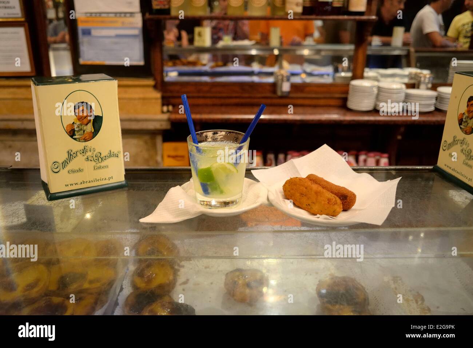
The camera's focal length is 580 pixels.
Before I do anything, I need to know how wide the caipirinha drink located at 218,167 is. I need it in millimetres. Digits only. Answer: 70
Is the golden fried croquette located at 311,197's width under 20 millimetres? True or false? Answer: False.
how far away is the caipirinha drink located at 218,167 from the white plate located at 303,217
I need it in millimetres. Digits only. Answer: 123
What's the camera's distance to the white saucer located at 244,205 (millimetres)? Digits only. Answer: 757
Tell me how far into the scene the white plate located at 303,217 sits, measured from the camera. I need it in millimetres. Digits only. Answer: 724
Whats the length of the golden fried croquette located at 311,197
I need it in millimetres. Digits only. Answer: 80
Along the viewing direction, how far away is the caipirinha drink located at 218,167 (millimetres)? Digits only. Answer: 732
